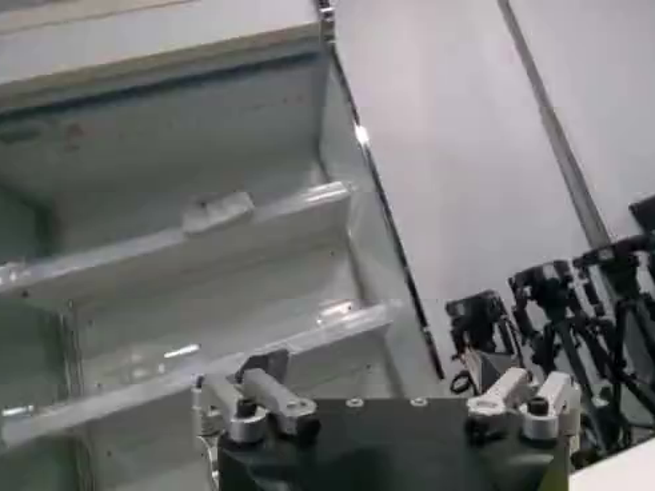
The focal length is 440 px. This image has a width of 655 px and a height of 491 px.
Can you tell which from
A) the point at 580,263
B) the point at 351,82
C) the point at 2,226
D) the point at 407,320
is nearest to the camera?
the point at 407,320

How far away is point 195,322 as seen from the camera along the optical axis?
139.9 cm

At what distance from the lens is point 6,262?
1.210 metres

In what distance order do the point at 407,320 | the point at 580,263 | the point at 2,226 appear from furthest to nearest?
the point at 580,263 → the point at 2,226 → the point at 407,320

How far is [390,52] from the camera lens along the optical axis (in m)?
1.906

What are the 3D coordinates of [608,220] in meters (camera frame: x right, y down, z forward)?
(1.214, -0.106, 1.822)

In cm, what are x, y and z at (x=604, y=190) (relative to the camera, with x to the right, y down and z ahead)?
(121.6, -24.2, 185.3)

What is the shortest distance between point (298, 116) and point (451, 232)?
0.767m

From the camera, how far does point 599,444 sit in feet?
3.655

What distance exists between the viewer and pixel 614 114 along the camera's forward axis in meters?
1.947

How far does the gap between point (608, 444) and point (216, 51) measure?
4.635ft

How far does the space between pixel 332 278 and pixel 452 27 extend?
132.6 cm

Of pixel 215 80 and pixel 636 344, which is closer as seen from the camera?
pixel 215 80

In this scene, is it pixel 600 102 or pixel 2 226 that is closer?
pixel 2 226

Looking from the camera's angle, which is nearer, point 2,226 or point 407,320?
point 407,320

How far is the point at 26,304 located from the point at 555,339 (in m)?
1.496

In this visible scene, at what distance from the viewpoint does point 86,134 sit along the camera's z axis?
117.4 cm

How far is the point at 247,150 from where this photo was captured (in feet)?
4.874

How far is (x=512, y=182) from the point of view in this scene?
1817 millimetres

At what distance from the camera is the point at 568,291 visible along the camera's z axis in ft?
4.193

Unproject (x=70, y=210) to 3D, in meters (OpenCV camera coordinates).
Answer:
(-0.845, -0.116, 1.493)

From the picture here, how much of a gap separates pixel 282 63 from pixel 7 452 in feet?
3.594

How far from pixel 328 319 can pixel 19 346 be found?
0.844 metres
